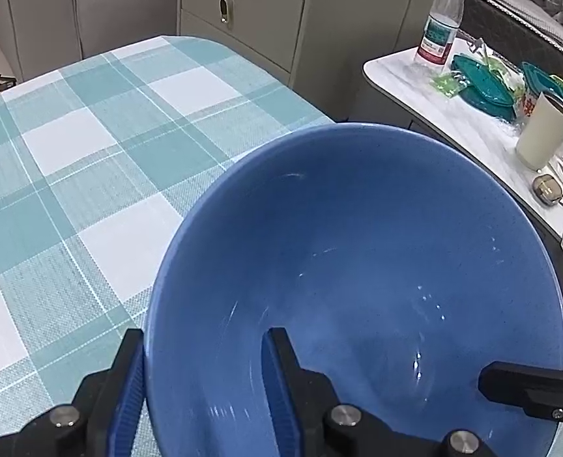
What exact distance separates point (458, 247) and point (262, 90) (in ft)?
1.040

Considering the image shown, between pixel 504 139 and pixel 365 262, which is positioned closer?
pixel 365 262

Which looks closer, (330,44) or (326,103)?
(330,44)

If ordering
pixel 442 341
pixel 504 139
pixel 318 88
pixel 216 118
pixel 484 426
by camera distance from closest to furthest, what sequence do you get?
1. pixel 484 426
2. pixel 442 341
3. pixel 216 118
4. pixel 504 139
5. pixel 318 88

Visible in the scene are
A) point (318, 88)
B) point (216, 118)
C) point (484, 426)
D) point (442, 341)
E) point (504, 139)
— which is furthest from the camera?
point (318, 88)

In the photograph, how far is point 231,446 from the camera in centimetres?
12.5

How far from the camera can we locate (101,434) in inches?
2.69

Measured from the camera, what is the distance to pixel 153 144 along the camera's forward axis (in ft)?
1.139

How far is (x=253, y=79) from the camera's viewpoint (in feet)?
1.453

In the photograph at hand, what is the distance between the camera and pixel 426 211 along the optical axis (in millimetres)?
179

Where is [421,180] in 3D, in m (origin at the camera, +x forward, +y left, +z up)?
(0.173, -0.064, 0.021)

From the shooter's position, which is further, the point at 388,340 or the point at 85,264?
the point at 85,264

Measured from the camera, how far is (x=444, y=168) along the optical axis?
16.7 centimetres

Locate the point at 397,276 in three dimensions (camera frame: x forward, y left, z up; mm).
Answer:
(193, -58, -23)

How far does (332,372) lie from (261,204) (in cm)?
8.8

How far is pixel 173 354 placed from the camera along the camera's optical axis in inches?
4.67

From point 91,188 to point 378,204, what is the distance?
23.6cm

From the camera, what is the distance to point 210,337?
144 millimetres

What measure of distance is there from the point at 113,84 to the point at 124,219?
19.8 centimetres

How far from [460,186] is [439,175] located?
0.011 meters

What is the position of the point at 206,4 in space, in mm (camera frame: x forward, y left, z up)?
(796, 149, 510)

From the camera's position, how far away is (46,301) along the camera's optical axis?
0.235 metres

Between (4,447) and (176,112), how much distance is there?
1.196 ft
